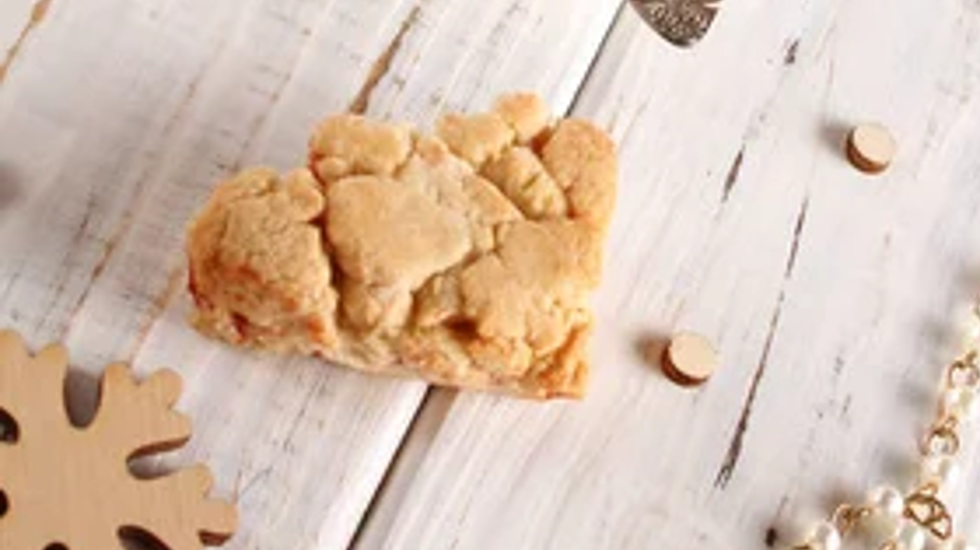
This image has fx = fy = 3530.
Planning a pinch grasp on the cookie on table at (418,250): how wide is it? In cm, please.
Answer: Around 3.5 centimeters
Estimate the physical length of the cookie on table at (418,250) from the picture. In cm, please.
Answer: Around 5.6 centimeters
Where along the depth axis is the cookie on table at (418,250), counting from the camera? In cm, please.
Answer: Around 47.5 centimeters
